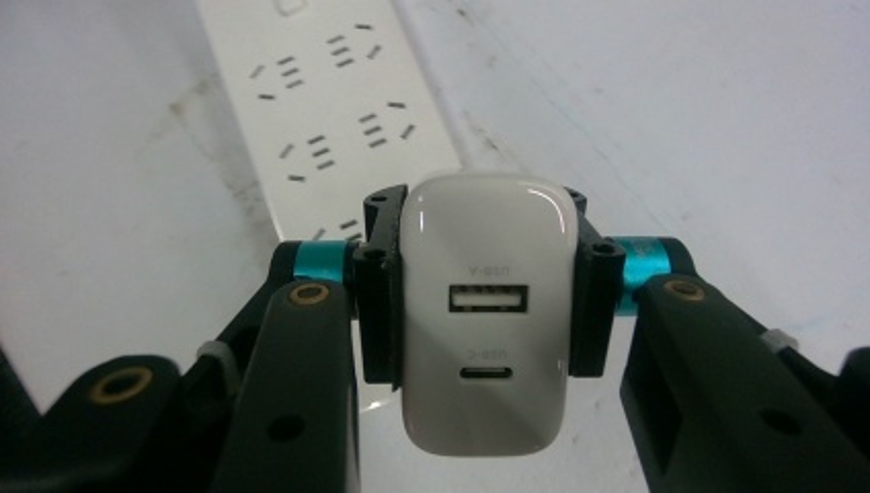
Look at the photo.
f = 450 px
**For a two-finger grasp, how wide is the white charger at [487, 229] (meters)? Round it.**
0.03 meters

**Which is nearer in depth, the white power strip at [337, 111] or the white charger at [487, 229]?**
the white charger

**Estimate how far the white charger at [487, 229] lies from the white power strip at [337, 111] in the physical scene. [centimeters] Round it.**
14 centimeters

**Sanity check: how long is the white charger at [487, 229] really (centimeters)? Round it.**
6 centimeters

